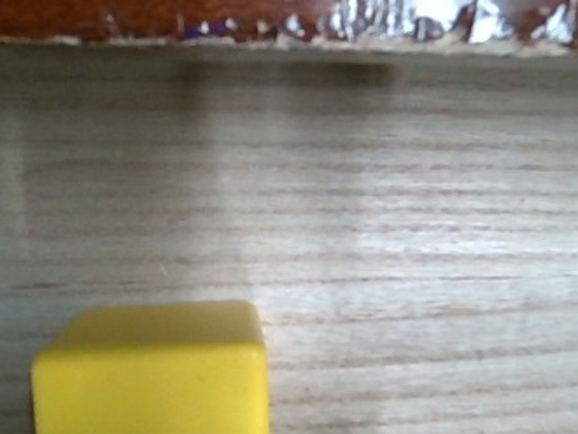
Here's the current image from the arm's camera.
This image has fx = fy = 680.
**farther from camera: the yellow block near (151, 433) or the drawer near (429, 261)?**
the drawer

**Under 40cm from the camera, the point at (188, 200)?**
yes

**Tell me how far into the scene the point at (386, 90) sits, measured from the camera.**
19cm

